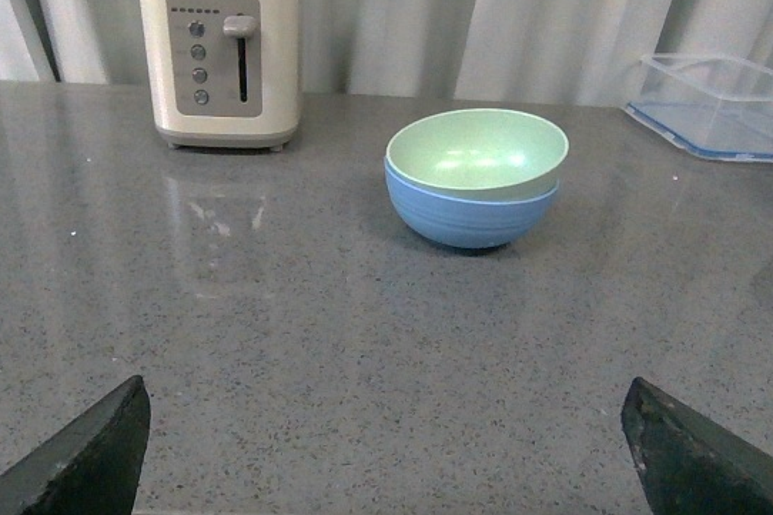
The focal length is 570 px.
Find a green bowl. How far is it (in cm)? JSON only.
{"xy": [475, 153], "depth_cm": 48.7}
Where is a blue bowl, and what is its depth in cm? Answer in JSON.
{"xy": [469, 213], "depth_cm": 39.7}
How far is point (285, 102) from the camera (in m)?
0.568
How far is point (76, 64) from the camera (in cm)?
79.2
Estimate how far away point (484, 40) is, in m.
0.760
